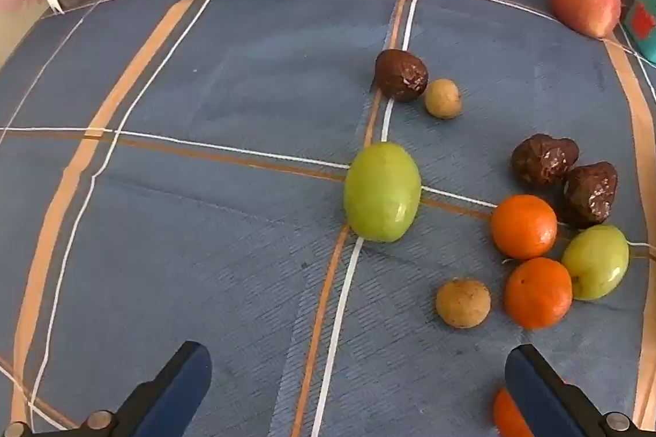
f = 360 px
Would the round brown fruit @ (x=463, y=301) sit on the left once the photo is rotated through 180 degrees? yes
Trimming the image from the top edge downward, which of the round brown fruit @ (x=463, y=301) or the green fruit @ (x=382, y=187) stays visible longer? the round brown fruit
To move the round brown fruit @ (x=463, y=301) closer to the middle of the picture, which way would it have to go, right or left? left
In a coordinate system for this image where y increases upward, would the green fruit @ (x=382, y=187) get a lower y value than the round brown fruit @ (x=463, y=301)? no
